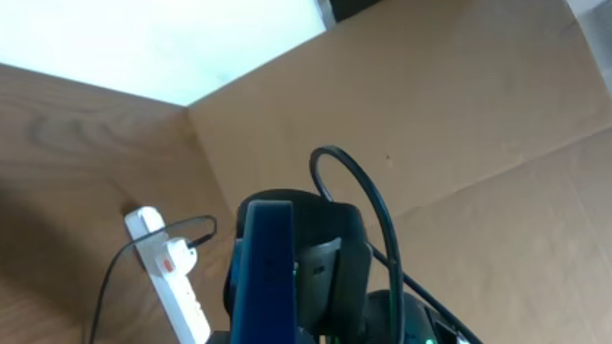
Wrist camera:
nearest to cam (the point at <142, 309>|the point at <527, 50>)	The point at <142, 309>
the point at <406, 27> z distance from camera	100.1 cm
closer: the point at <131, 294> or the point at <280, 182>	The point at <131, 294>
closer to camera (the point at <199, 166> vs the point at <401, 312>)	The point at <401, 312>
